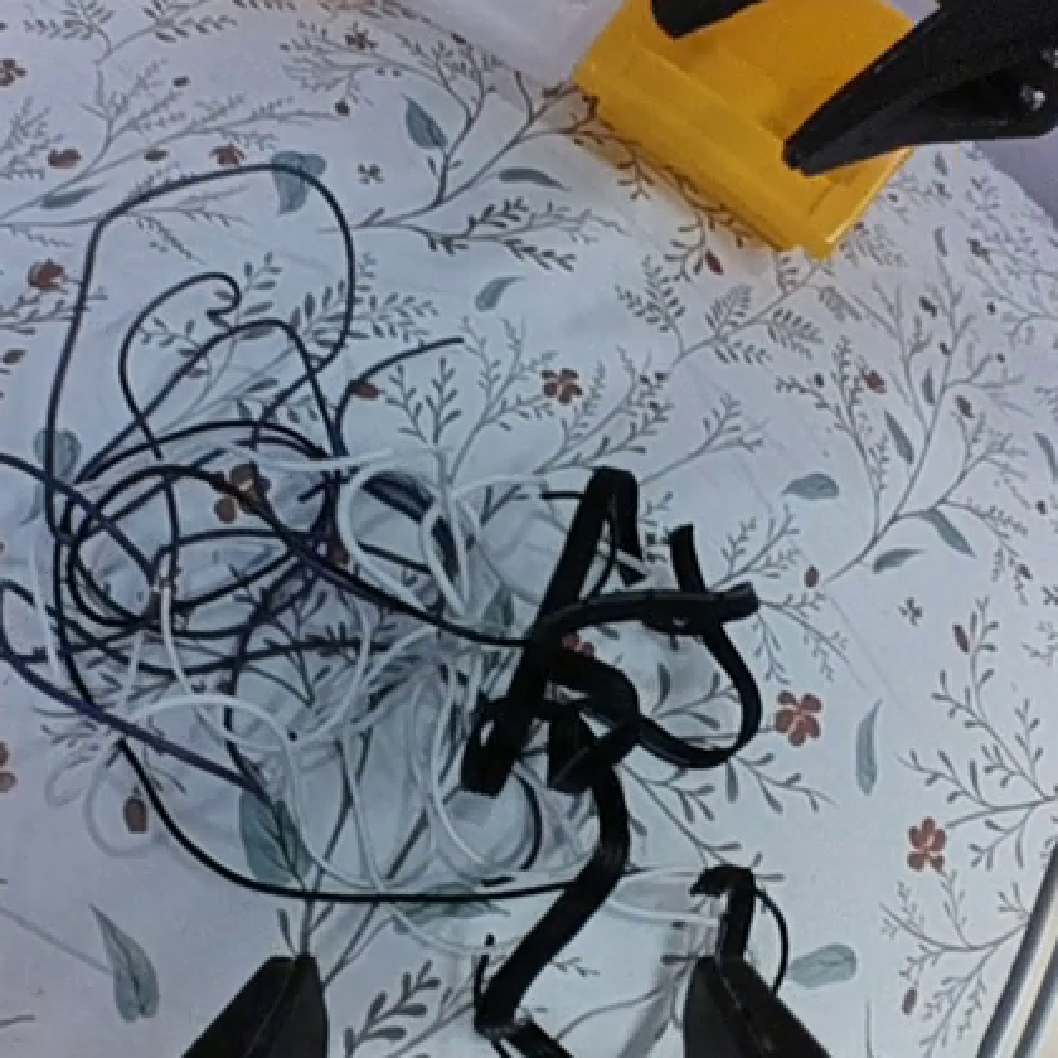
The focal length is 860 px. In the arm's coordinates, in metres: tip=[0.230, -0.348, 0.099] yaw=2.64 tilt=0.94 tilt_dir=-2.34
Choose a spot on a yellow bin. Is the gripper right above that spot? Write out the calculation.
Yellow bin: pixel (709, 102)
Going straight down, the gripper lands at: (360, 970)
Offset right in the image ≈ 0.098 m
Offset up in the image ≈ 0.287 m
Image right, in the arm's axes = (cos(yaw), sin(yaw)) = (cos(2.64), sin(2.64)) = (-0.877, 0.481)
Image up, in the arm's axes = (-sin(yaw), cos(yaw)) = (-0.481, -0.877)
Move = offset right × image right + offset up × image up = 0.098 × (-0.877, 0.481) + 0.287 × (-0.481, -0.877) = (-0.224, -0.205) m
Target = tip + move = (0.230, -0.348) + (-0.224, -0.205) = (0.006, -0.553) m
Length of the move = √((-0.224)² + (-0.205)²) = 0.304 m
Lined up (within 0.02 m)? 0.304 ≥ 0.02, so no
